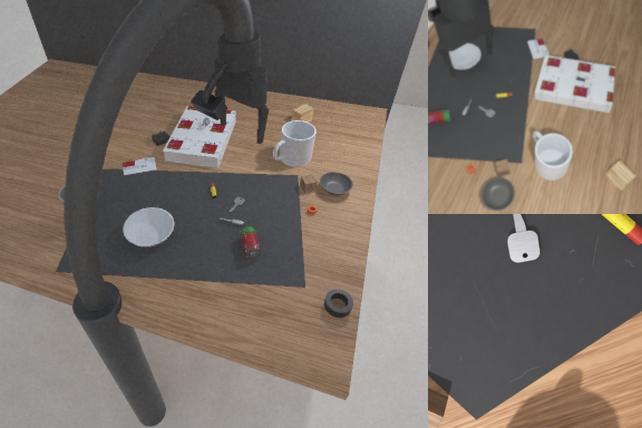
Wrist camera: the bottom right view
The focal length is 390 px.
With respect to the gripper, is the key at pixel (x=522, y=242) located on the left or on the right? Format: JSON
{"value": "right"}
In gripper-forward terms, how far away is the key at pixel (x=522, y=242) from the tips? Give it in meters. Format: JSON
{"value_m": 0.20}
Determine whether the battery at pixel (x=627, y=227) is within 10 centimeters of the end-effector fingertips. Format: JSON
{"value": false}
